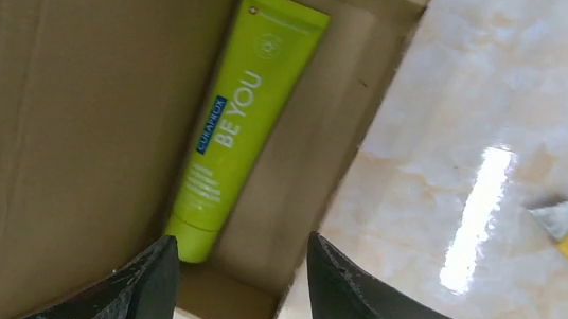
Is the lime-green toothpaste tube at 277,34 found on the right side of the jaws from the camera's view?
Yes.
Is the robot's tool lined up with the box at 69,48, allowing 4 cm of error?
No.
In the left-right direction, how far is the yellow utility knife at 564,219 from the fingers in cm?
16.0 cm to the right.
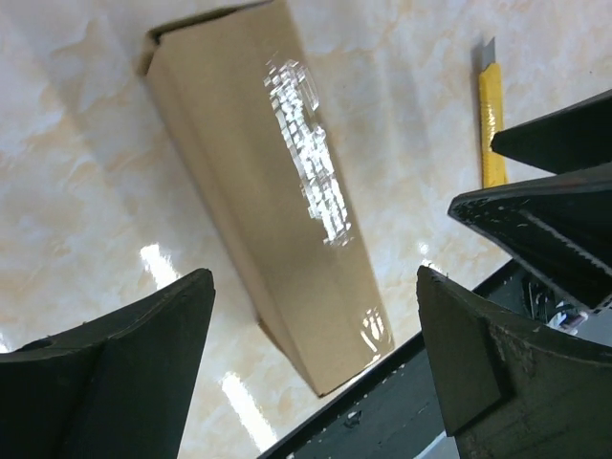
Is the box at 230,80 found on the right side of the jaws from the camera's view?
No.
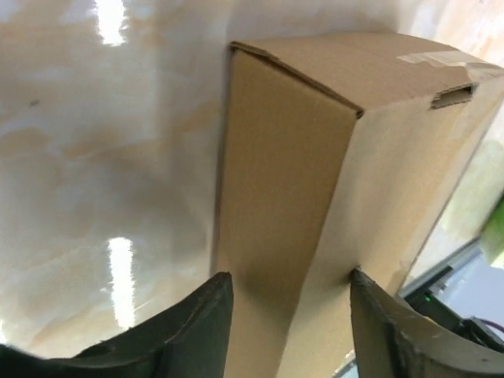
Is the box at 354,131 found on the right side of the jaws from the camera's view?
Yes.
